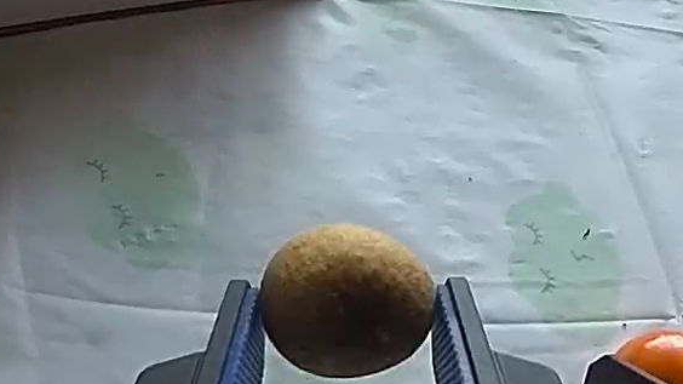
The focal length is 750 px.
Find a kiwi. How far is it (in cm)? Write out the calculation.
Location: (344, 298)
Opposite edges: (260, 301), (432, 301)
Span in pixels = 432 - 260 = 172 px
Real span ≈ 2.8 cm
Distance from the camera = focal length × real span / span in pixels = 750 × 2.8 / 172 = 12.2 cm
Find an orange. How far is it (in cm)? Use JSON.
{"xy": [673, 359], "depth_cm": 19.0}
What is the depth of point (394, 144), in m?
0.29
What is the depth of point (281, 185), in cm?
26.7
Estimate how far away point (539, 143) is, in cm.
30.6
